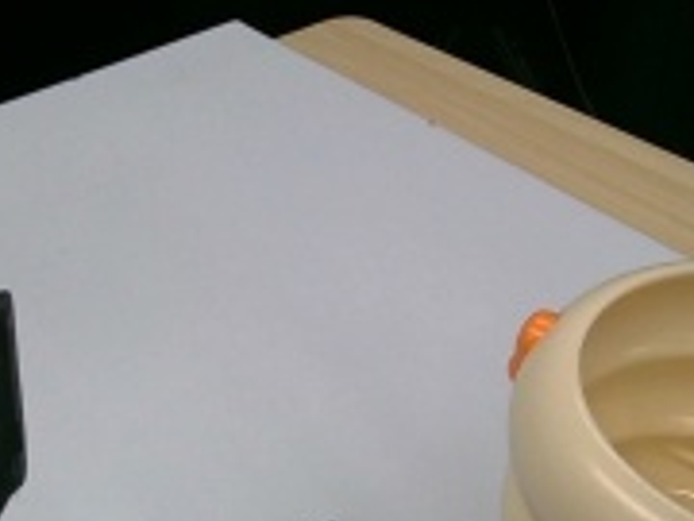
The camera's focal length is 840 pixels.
**What's farther from the viewpoint: point (634,52) or point (229,310)?**
point (634,52)

**Could you check if point (360,202) is closer to the camera than 88cm? Answer yes or no.**
yes

**Checking: how far is point (368,329) from my camera right now?**
33.0cm

